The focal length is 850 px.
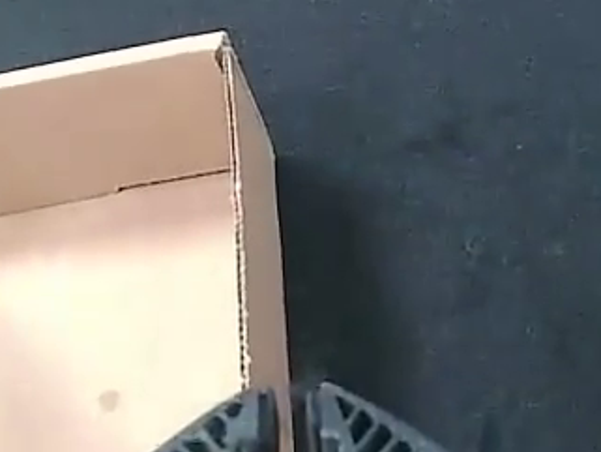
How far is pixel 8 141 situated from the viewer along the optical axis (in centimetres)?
24.7

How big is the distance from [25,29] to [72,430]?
0.538 ft

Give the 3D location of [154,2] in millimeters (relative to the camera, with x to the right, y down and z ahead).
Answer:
(-52, -79, 318)

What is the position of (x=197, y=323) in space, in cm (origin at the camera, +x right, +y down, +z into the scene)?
(-2.9, 2.7, 23.9)

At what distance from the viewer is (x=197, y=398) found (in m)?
0.227

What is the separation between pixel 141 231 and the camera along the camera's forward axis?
10.28 inches

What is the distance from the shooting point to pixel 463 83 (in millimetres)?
265

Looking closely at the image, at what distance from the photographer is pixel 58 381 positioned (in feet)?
0.790

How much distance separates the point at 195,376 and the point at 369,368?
0.156 feet

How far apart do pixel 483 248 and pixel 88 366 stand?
0.378 ft

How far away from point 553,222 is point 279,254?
76 mm

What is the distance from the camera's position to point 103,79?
228mm

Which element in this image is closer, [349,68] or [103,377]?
[103,377]

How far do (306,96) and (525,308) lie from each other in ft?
0.338

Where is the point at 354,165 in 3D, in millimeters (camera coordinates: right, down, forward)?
(16, -18, 259)

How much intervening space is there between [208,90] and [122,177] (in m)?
0.048

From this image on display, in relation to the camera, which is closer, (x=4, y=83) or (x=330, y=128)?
(x=4, y=83)

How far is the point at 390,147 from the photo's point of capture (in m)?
0.259

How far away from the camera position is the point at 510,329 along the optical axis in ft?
0.716

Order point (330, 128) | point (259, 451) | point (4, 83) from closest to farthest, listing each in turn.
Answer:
point (259, 451), point (4, 83), point (330, 128)

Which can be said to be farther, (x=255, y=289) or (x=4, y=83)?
(x=4, y=83)

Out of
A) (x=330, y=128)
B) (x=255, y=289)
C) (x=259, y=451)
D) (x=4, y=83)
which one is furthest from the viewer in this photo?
(x=330, y=128)

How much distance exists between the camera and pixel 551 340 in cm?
21.4
